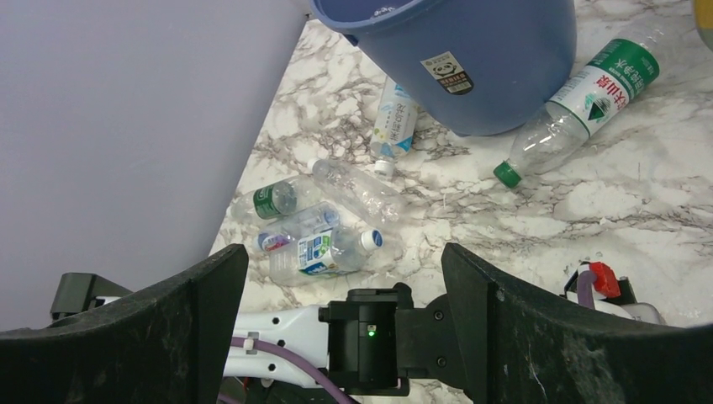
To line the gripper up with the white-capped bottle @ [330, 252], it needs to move 0.03 metres left.
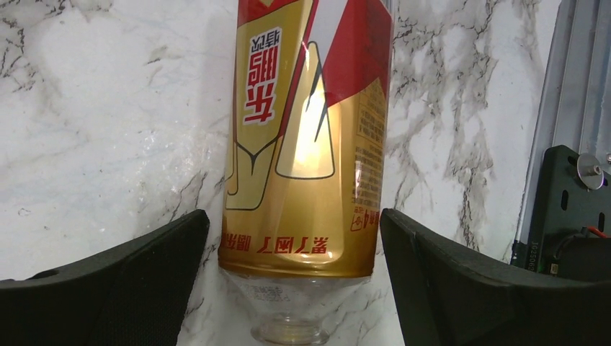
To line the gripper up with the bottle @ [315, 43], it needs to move 0.01 metres right.
